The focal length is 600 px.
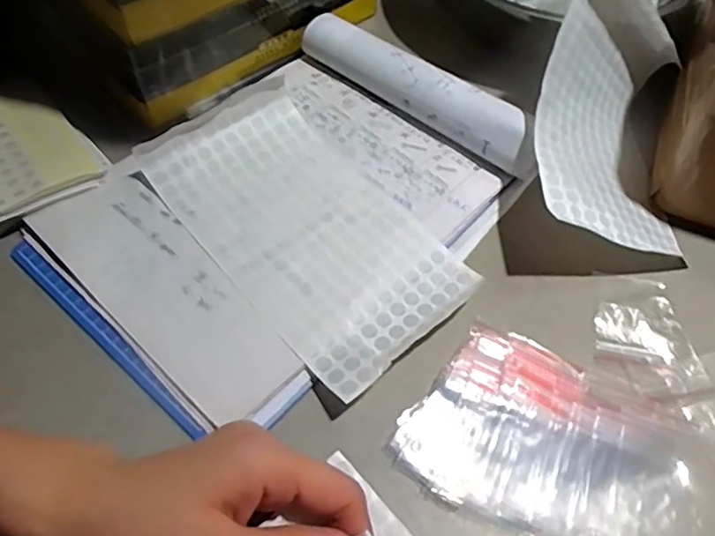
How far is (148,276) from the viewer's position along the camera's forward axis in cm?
38.2

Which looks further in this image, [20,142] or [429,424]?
[20,142]

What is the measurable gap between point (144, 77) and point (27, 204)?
0.386ft

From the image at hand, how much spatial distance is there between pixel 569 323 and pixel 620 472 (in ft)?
0.317

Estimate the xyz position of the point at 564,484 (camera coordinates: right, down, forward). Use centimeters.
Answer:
(11.2, 11.7, 32.6)

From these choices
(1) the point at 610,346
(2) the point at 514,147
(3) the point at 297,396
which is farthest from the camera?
(2) the point at 514,147

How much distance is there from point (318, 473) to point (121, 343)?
164 millimetres

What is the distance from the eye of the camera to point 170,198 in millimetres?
410

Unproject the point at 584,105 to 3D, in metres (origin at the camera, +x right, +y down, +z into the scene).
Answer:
(0.170, -0.122, 0.453)

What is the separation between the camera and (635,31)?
468mm

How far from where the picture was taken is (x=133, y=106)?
0.454m

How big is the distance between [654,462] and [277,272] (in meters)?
0.247

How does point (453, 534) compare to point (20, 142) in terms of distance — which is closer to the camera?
point (453, 534)

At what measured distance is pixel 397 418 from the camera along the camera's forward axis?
344 millimetres

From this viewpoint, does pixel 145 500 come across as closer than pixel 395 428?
Yes

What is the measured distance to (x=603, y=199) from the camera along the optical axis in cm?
41.2

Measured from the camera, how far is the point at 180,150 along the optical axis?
0.421 meters

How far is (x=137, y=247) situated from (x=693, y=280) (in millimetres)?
374

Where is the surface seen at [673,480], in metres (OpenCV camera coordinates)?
(0.174, 0.117, 0.334)

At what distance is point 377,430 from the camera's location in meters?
0.341

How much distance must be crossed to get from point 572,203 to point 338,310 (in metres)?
0.166

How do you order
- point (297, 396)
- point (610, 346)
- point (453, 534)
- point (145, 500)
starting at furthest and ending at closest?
point (610, 346)
point (297, 396)
point (453, 534)
point (145, 500)

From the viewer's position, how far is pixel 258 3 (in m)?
0.447
